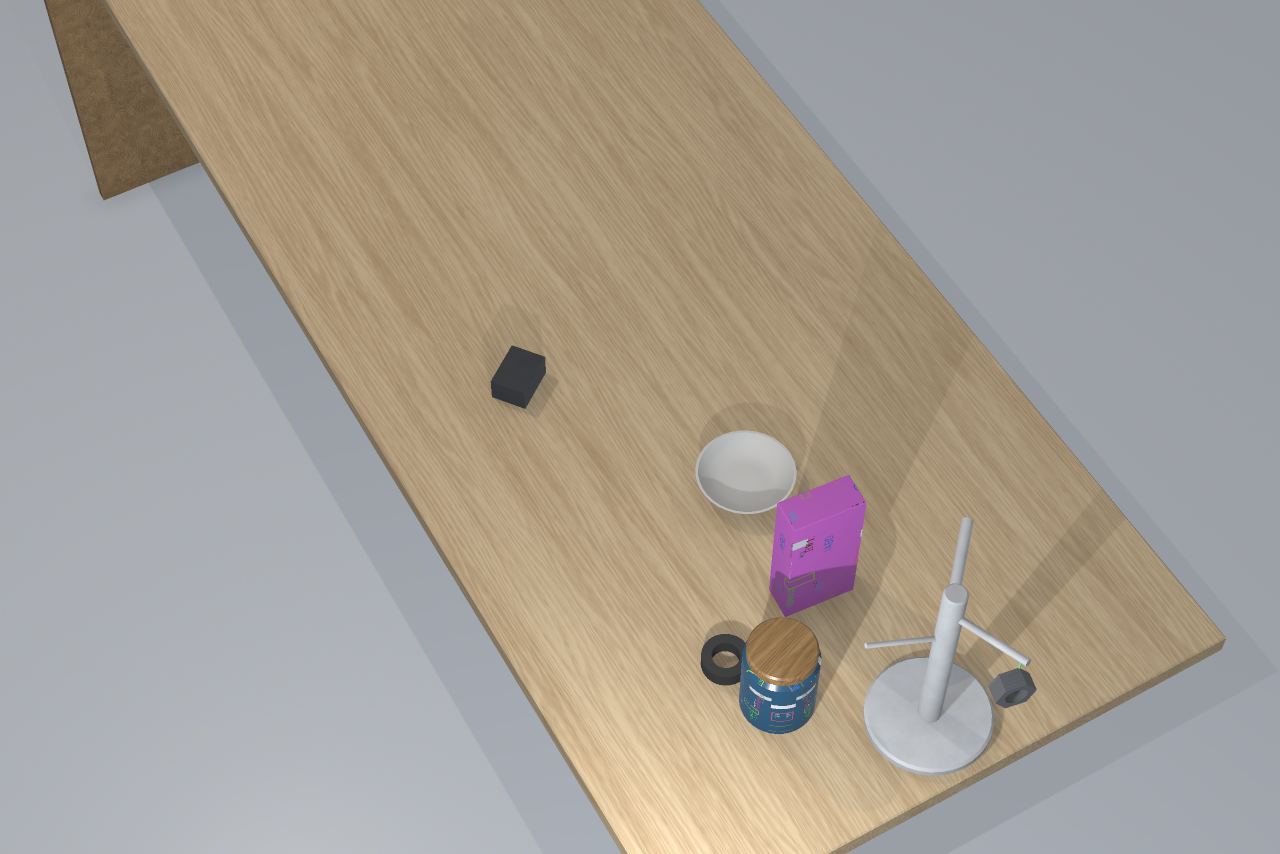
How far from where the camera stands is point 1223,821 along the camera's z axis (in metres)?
3.28

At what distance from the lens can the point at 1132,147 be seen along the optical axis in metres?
4.04

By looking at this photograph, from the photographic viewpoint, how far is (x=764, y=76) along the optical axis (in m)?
4.14

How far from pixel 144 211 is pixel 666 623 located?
1777 mm

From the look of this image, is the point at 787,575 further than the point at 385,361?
No

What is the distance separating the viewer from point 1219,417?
12.136 feet

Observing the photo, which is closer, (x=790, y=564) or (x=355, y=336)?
(x=790, y=564)

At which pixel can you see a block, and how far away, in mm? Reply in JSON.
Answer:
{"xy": [518, 377], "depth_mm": 2700}

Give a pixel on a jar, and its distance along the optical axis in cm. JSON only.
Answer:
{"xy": [779, 675], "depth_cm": 236.5}

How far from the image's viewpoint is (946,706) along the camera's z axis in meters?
2.46

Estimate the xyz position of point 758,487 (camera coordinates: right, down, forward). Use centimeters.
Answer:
(13.9, 7.1, 264.2)

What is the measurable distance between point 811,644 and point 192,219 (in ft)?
6.31

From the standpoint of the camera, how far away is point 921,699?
95.61 inches

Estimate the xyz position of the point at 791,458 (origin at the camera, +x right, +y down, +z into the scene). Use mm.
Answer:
(178, 37, 2641)

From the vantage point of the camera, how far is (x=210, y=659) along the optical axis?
11.252 ft

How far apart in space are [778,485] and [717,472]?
74 millimetres

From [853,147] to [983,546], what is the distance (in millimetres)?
1577

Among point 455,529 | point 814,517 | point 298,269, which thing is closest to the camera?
point 814,517

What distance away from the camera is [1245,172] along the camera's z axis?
401.1cm
